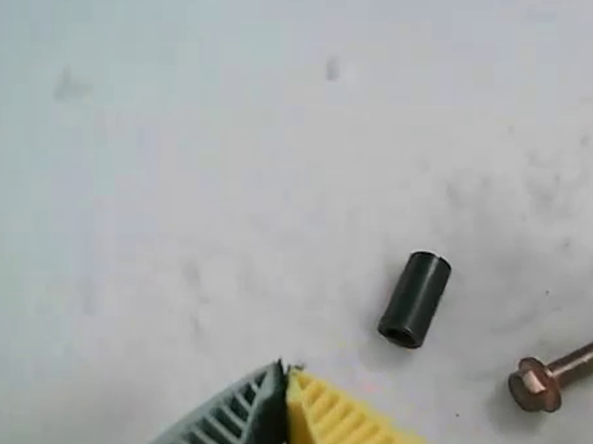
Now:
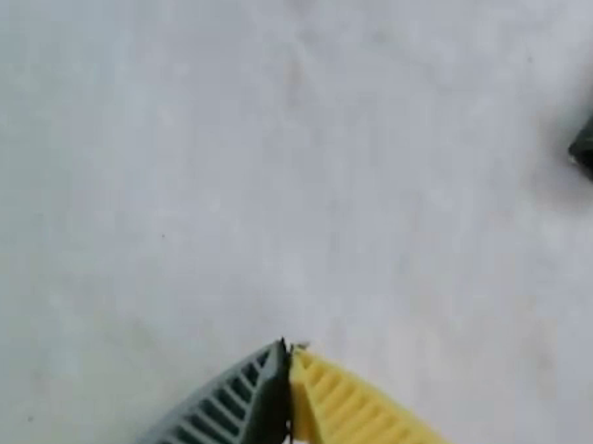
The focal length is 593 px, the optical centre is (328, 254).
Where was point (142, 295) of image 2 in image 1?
out of view
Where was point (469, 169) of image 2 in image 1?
[321, 357]
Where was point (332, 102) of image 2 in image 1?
[222, 335]
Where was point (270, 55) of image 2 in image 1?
[176, 315]
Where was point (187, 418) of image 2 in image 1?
on the gripper
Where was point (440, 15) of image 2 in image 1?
[282, 263]
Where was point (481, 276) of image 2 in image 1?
hidden
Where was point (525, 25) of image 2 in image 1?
[337, 257]
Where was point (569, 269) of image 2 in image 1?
[401, 409]
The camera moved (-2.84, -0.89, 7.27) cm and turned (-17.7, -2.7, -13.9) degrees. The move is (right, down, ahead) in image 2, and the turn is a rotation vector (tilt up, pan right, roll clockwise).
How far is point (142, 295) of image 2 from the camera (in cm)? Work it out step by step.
Match in image 1: out of view, so can't triangulate
Depth ≈ 14.5 cm
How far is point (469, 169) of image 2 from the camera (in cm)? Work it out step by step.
Match in image 1: (321, 357)
Lens distortion: small
With the camera's turn undone = (321, 357) rotated by (17.7, 2.7, 13.9) degrees = (347, 173)
Shift in x = 347 - 469 = -122 px
Pixels from centre = 347 - 328 = 19 px
Depth = (focal length × move right - pixels from centre × move ahead) / shift = (593 × (-2.84) - 19 × 7.27) / (-122) = (-1684.12 - 138.13) / (-122) = -1822.25 / (-122) = 14.9 cm
